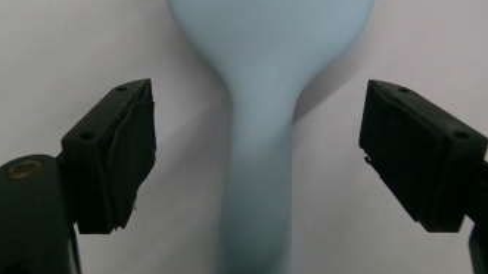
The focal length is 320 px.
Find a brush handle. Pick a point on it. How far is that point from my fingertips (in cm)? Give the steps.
Where the fingertips would meet: pixel (267, 107), depth ≈ 11.2 cm
Brush handle: pixel (255, 230), depth ≈ 8.7 cm
Forward = object depth - fingertip depth = 8.7 - 11.2 = -2.5 cm
Right of the fingertips ≈ -0.5 cm
Down from the fingertips ≈ 3.3 cm
Straight-line distance = √(forward² + right² + down²) = √((-2.5)² + (-0.5)² + 3.3²) = 4.2 cm
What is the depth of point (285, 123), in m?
0.105
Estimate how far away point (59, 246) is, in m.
0.050
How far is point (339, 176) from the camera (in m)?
0.132
